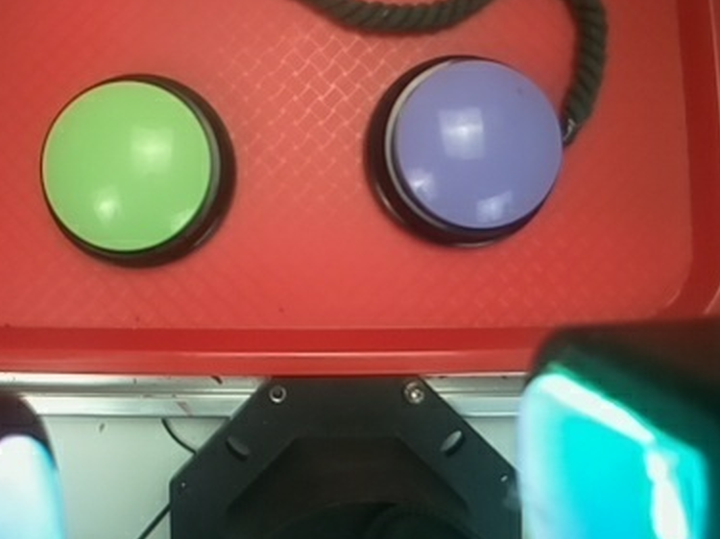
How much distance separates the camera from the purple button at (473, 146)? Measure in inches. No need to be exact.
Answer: 10 in
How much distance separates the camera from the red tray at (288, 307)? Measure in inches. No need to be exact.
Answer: 11 in
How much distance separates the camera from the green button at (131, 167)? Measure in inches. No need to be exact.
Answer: 10 in
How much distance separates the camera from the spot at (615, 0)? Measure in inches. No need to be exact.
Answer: 12 in
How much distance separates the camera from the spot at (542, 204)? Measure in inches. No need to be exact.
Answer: 11 in
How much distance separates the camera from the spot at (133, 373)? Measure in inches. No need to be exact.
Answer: 11 in
